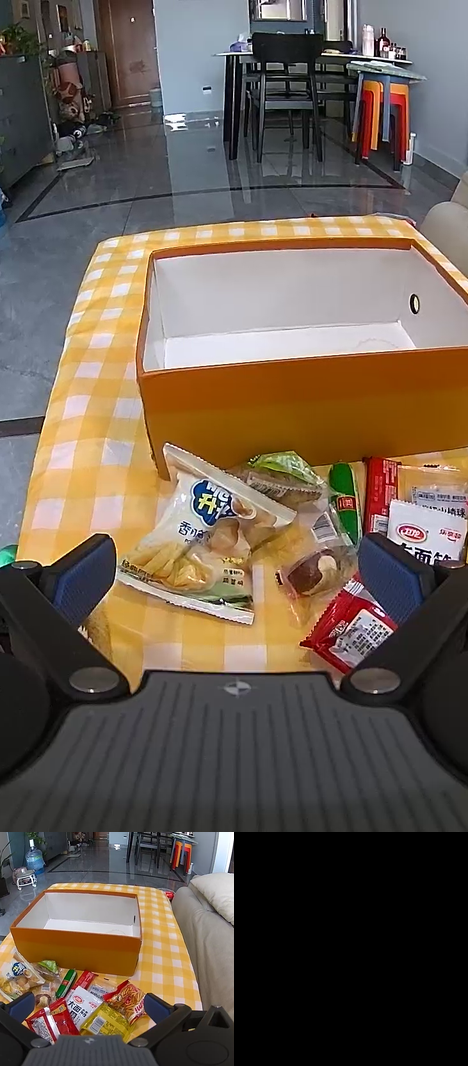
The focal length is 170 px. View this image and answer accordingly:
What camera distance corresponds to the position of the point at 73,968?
0.39m

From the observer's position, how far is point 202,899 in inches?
31.22

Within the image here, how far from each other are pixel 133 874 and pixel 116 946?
2.18 meters

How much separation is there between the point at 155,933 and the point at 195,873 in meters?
2.58

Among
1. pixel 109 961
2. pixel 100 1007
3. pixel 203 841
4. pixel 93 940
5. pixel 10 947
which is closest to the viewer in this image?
pixel 100 1007

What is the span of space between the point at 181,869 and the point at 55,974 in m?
3.01

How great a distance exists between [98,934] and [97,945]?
2.7 cm

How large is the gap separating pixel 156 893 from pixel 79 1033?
0.69 meters

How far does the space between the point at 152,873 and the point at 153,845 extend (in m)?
0.70

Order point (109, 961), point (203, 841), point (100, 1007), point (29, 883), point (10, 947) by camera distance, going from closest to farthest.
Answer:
point (100, 1007), point (109, 961), point (10, 947), point (29, 883), point (203, 841)

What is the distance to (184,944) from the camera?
501 millimetres

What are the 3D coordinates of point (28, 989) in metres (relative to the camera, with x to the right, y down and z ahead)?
(-0.186, 0.087, 0.318)

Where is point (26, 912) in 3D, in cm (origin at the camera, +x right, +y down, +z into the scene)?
(-22.9, -9.5, 38.2)

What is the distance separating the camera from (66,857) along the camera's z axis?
2937mm

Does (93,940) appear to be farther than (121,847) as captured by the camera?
No

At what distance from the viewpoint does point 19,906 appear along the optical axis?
1405 mm

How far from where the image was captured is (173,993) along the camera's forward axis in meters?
0.36

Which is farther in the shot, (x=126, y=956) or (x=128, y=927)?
(x=128, y=927)

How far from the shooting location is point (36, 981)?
321mm

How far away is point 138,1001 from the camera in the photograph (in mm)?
290

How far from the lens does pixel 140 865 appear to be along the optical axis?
2666 millimetres

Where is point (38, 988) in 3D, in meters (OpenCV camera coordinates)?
(-0.167, 0.086, 0.328)

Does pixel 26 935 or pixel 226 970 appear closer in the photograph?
pixel 26 935
